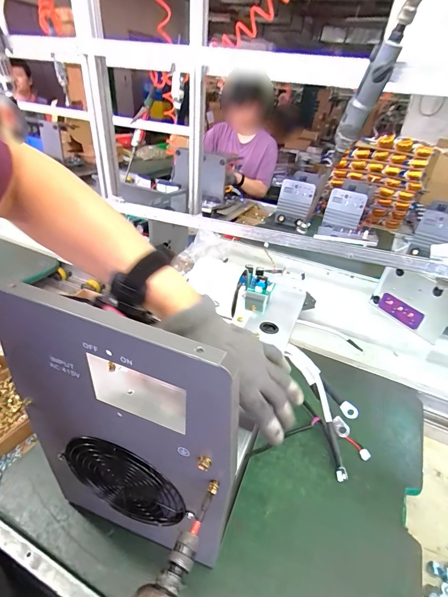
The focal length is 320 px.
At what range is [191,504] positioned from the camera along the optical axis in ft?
0.968

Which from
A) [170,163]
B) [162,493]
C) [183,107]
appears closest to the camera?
[162,493]

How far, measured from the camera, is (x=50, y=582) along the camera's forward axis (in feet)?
1.177

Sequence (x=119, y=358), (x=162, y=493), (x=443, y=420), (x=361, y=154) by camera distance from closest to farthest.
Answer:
(x=119, y=358) → (x=162, y=493) → (x=443, y=420) → (x=361, y=154)

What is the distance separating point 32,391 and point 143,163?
2576 millimetres

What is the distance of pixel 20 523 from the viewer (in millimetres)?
408

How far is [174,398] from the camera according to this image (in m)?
0.373

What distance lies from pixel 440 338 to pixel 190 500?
0.891 meters

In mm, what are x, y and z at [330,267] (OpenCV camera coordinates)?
(409, -109, 1246)

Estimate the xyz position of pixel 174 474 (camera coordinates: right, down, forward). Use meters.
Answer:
(-0.046, 0.166, 0.281)

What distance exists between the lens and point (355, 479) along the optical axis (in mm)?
499

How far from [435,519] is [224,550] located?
0.417m

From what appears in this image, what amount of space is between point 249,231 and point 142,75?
37.22 inches

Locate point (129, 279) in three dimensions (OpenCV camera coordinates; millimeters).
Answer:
(-88, -15, 302)

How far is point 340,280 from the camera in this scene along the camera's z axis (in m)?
1.191

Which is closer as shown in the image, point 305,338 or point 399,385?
point 399,385

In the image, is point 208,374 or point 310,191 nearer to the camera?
point 208,374

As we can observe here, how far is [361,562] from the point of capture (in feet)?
1.260

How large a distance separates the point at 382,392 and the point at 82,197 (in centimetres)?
68.9

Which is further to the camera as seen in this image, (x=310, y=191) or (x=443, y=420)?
(x=310, y=191)

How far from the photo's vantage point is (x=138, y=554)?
38.1cm

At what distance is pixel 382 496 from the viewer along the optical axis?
478 mm

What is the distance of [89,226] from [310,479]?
1.612 ft
